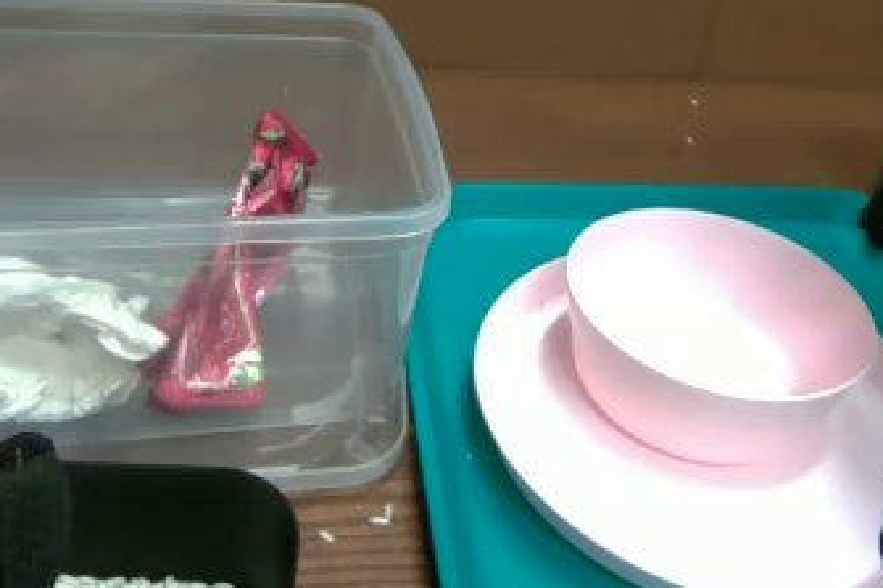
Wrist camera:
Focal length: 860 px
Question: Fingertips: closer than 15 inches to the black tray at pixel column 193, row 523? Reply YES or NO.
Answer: YES

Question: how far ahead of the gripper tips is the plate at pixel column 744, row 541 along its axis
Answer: 5.3 inches

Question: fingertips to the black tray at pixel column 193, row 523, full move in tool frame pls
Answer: left by 3.2 inches, down by 4.9 inches, forward by 4.2 inches

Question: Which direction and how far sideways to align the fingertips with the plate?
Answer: right by 3.5 inches

